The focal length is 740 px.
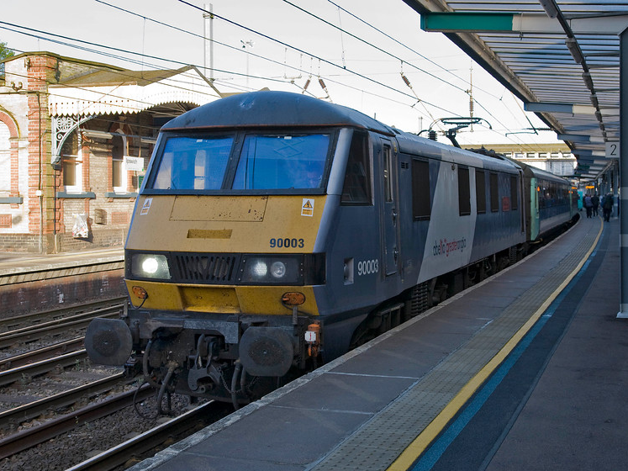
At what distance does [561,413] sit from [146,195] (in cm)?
453

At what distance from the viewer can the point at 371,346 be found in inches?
330

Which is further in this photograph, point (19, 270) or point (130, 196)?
point (130, 196)

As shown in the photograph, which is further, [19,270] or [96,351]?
[19,270]

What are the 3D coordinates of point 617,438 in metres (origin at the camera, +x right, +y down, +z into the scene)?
(2.17, 1.45, 5.29)

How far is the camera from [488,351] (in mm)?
8271

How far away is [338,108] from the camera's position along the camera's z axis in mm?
7678

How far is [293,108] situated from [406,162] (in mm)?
2272

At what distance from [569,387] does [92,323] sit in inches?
178

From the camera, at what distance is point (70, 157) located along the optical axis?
25.2m

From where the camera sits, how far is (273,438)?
540 centimetres

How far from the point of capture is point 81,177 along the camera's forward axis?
25.7 meters

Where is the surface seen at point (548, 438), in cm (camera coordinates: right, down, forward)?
(167, 145, 527)

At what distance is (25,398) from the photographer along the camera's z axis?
9.11m

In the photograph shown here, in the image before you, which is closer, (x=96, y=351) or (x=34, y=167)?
(x=96, y=351)

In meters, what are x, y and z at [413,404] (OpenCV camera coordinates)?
(0.83, 1.42, 6.19)

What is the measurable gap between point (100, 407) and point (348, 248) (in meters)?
3.35

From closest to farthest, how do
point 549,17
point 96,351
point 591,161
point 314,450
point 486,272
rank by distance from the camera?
point 314,450, point 96,351, point 549,17, point 486,272, point 591,161

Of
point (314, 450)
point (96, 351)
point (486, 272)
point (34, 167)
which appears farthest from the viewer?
point (34, 167)

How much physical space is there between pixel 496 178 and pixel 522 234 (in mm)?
4547

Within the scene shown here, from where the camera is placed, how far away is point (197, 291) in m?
7.09

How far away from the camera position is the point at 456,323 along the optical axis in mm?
10154

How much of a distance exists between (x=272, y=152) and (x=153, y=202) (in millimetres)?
1336
